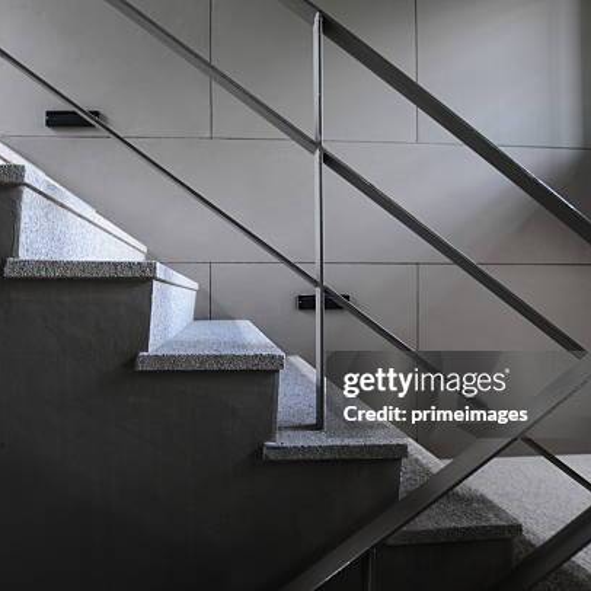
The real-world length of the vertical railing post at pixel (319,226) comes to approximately eighty-five centimetres.
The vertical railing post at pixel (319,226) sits one hundred thirty-three centimetres from the camera.
